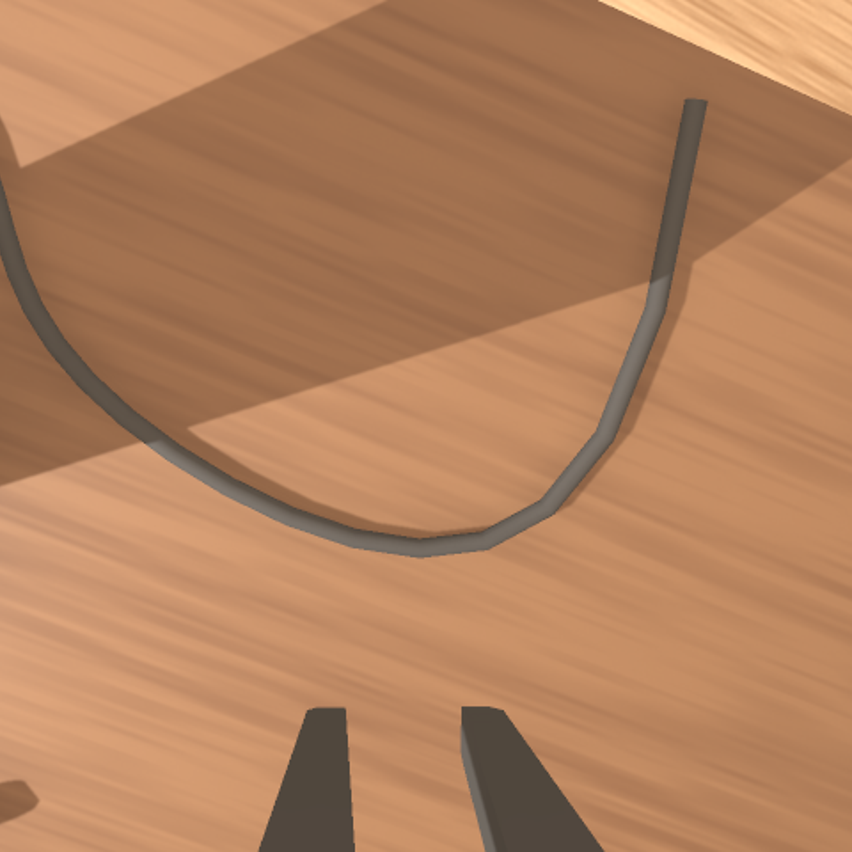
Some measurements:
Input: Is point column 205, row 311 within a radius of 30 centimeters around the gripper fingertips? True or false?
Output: True.
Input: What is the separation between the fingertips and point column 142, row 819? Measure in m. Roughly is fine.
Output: Approximately 0.14 meters.
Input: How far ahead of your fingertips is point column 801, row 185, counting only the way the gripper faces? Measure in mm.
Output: 99 millimeters or so.
